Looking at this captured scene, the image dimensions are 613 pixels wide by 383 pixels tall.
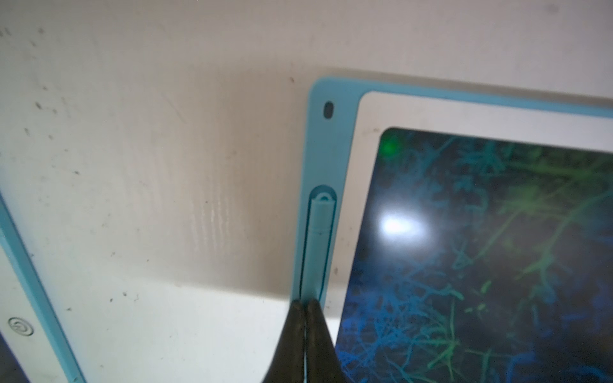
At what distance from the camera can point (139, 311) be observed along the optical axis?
0.110 meters

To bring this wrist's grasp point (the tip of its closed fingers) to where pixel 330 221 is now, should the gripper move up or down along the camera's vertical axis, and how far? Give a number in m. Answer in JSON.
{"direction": "up", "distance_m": 0.039}

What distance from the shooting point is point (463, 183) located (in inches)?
2.82

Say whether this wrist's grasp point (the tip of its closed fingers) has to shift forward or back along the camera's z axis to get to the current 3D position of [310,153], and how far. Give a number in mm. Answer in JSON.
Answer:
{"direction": "back", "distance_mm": 23}

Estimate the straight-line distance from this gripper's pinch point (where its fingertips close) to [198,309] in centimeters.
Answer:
5.6

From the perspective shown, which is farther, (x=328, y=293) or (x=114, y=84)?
(x=328, y=293)

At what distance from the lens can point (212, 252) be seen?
94 mm

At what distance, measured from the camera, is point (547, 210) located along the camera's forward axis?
0.073 m

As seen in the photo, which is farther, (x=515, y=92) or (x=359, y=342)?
(x=359, y=342)

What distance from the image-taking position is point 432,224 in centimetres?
7.8

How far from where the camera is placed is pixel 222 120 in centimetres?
7.3

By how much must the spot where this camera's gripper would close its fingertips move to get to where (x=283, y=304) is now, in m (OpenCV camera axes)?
(-0.011, 0.001, 0.007)

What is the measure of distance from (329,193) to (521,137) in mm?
60

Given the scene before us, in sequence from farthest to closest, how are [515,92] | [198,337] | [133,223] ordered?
[198,337] > [133,223] > [515,92]

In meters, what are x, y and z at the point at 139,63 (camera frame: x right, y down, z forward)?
(-0.053, -0.038, 0.068)

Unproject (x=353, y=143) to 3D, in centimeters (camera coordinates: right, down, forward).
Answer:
(1.6, -1.4, 6.9)

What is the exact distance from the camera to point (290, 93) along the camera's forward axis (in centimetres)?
6.9

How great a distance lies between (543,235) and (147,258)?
15.9 cm

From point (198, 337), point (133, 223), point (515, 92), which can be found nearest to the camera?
point (515, 92)

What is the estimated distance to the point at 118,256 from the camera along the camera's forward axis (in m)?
0.098

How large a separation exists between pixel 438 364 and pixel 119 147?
16.6 centimetres

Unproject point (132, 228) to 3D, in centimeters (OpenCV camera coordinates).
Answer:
(-7.4, 1.5, 9.2)

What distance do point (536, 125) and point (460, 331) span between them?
0.084 m

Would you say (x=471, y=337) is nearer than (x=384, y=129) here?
No

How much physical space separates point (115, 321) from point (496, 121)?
18.7 centimetres

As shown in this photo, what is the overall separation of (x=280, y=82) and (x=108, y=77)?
0.057 meters

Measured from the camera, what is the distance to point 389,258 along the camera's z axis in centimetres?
8.5
